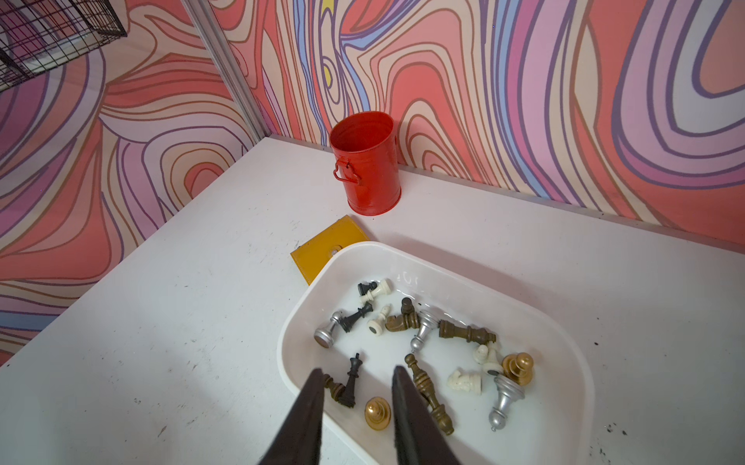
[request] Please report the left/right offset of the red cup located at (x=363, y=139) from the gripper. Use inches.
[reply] right: 0.1 inches
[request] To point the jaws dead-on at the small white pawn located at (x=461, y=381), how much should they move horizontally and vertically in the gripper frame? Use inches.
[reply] right: 3.9 inches, then down: 5.9 inches
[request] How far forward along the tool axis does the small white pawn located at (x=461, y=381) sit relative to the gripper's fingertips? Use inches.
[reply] about 4.2 inches
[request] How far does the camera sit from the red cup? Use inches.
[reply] about 16.9 inches
